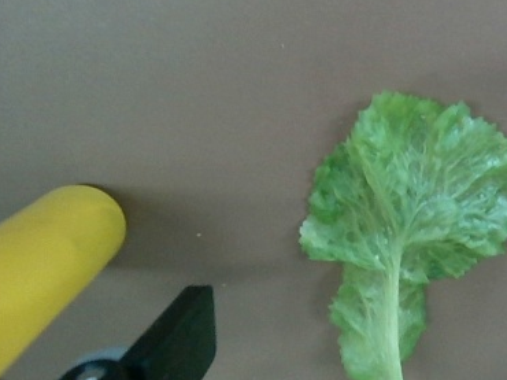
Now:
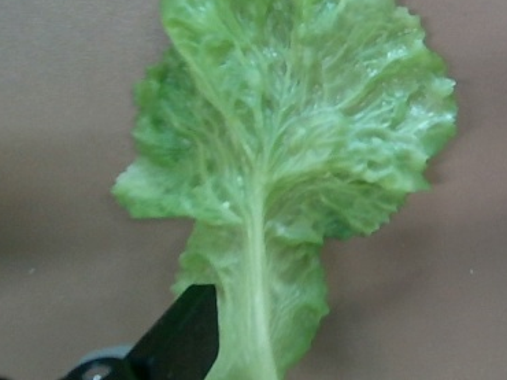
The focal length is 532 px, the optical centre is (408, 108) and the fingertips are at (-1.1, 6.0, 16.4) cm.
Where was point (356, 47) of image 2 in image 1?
[468, 157]
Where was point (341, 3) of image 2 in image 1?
[464, 131]
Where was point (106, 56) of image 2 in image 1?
[296, 148]
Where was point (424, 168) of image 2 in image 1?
[504, 240]
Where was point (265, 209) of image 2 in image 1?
[400, 261]
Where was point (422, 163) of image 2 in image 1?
[504, 238]
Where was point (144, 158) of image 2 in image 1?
[313, 217]
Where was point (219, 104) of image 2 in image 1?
[381, 193]
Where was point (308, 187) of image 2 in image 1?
[426, 247]
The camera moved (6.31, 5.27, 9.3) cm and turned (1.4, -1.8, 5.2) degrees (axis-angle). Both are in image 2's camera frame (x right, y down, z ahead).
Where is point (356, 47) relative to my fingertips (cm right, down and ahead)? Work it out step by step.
In image 1: (468, 157)
Lens distortion: small
Corrected for the turn = (468, 157) rotated by (-1.4, 1.8, -5.2) degrees = (490, 164)
Disparity in x = 490 - 356 = 134 px
Pixels from centre = 490 - 408 = 82 px
Depth = (focal length * move right - pixels from centre * move ahead) / disparity = (532 * 6.31 - 82 * 9.3) / 134 = (3356.92 - 762.6) / 134 = 2594.32 / 134 = 19.4 cm
Right of the camera = (x - centre x) * depth / focal length = (356 - 408) * 19.4 / 532 = -1.9 cm
Down from the camera = (y - centre y) * depth / focal length = (47 - 108) * 19.4 / 532 = -2.2 cm
Offset = (right, down, depth) - fingertips = (-1.9, -2.2, 19.4) - (-1.1, 6.0, 16.4) = (-0.8, -8.2, 3.0) cm
Between the fingers? no
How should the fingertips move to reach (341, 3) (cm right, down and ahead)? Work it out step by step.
In image 1: (464, 131)
Lens distortion: small
Corrected for the turn = (464, 131) rotated by (-1.4, 1.8, -5.2) degrees = (483, 138)
Disparity in x = 483 - 341 = 142 px
Pixels from centre = 483 - 408 = 75 px
Depth = (focal length * move right - pixels from centre * move ahead) / disparity = (532 * 6.31 - 75 * 9.3) / 142 = (3356.92 - 697.5) / 142 = 2659.42 / 142 = 18.7 cm
Right of the camera = (x - centre x) * depth / focal length = (341 - 408) * 18.7 / 532 = -2.4 cm
Down from the camera = (y - centre y) * depth / focal length = (3 - 108) * 18.7 / 532 = -3.7 cm
Offset = (right, down, depth) - fingertips = (-2.4, -3.7, 18.7) - (-1.1, 6.0, 16.4) = (-1.3, -9.7, 2.3) cm
Between the fingers? no
